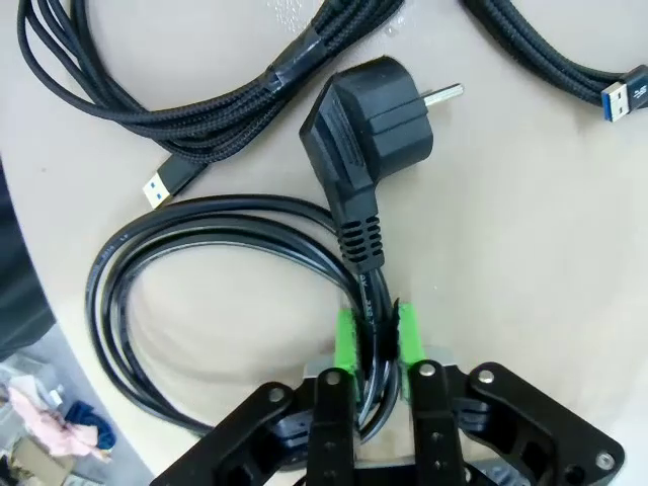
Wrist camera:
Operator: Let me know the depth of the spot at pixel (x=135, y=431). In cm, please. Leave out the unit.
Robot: 23.8
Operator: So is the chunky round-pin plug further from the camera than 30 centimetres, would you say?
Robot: no
